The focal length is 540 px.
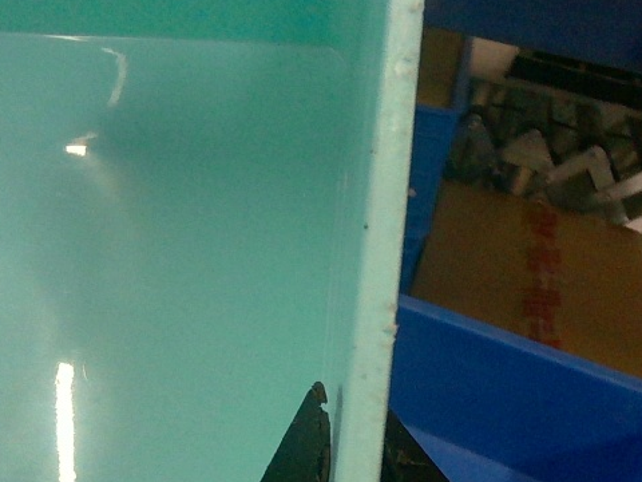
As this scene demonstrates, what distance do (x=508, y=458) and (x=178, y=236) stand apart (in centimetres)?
54.2

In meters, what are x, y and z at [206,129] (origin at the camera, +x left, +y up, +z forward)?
(0.035, 0.034, 0.165)

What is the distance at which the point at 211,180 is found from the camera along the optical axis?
0.16 meters

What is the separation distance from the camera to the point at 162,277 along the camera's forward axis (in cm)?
15.9

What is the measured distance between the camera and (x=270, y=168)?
0.526ft

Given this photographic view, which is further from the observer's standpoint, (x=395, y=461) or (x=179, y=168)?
(x=179, y=168)

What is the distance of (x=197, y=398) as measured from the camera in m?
0.15

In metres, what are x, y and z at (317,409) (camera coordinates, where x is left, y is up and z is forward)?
(0.001, -0.028, 0.087)

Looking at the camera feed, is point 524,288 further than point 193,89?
Yes

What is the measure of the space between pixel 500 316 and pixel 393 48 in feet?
2.58

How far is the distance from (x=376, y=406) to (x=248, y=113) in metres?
0.12

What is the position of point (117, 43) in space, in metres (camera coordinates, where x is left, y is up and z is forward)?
(0.064, 0.062, 0.170)

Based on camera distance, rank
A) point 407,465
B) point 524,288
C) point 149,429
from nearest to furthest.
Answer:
point 407,465 < point 149,429 < point 524,288

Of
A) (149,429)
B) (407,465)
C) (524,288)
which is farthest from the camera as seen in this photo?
(524,288)

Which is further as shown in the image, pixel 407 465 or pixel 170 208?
pixel 170 208

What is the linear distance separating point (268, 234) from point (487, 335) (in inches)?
15.82

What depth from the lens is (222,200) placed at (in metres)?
0.16

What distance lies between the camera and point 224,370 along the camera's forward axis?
0.15m

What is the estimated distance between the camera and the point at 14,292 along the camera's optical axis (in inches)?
6.42

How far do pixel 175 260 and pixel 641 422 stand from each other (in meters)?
0.51

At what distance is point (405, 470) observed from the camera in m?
0.08

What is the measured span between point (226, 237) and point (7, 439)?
8.8 centimetres

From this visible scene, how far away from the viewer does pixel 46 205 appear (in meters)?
0.17
